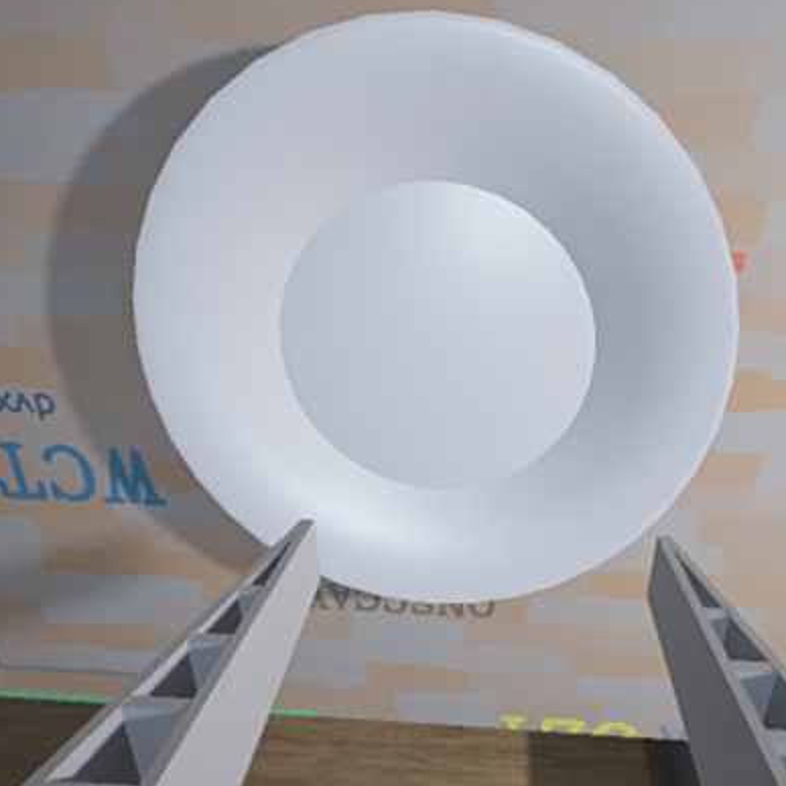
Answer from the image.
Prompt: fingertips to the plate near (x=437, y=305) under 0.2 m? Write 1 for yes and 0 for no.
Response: 1

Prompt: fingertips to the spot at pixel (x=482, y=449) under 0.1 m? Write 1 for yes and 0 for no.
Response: 1

